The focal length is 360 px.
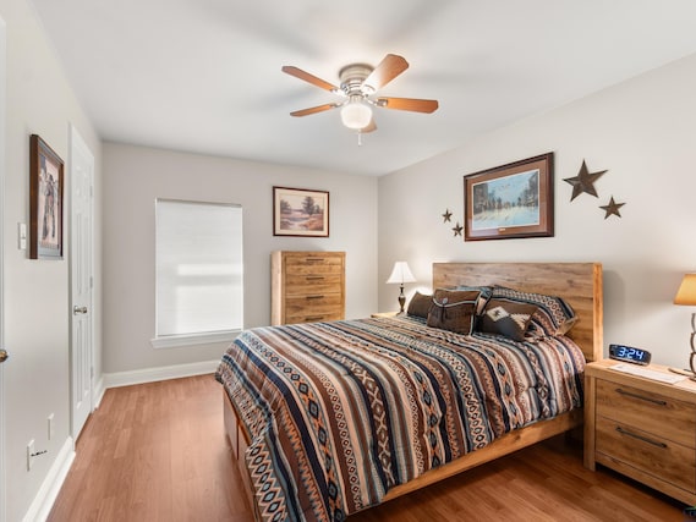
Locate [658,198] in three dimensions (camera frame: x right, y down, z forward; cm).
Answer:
(202, -41, 232)

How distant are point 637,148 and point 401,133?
1828 millimetres

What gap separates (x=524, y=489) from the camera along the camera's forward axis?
6.62 ft

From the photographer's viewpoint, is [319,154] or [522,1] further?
[319,154]

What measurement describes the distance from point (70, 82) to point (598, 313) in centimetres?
399

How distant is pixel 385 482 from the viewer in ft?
5.27

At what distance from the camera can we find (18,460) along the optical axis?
62.6 inches

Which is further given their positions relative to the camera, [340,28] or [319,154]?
[319,154]

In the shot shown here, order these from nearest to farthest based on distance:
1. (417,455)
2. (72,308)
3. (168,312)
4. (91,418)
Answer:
(417,455) → (72,308) → (91,418) → (168,312)

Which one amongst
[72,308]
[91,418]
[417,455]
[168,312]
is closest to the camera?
[417,455]

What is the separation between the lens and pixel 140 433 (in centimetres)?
267

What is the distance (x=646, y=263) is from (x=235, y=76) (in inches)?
118

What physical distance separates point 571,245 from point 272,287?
3.15 metres

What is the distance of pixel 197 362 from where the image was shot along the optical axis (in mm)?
4057

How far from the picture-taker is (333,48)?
205 centimetres

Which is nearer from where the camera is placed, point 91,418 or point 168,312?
point 91,418

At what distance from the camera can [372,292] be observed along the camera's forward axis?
5210 millimetres

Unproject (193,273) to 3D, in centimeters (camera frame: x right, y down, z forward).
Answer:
(-174, 14, 404)

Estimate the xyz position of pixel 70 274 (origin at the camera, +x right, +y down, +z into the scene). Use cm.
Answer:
(-186, 9, 240)

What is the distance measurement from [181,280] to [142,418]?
1.52 m

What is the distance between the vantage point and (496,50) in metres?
2.09

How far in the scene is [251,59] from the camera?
217 centimetres

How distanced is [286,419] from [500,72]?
2421 millimetres
